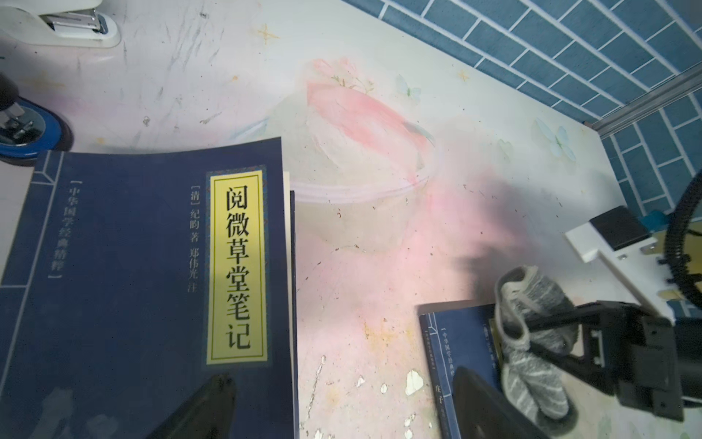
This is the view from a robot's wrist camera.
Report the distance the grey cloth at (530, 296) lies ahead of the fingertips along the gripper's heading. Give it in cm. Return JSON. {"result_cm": 13.4}
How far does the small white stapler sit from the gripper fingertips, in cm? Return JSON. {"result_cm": 29.7}
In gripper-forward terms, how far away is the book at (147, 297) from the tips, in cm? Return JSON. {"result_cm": 3.5}
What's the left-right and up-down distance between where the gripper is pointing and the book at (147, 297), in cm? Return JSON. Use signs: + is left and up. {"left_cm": 9.9, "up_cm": 0.5}
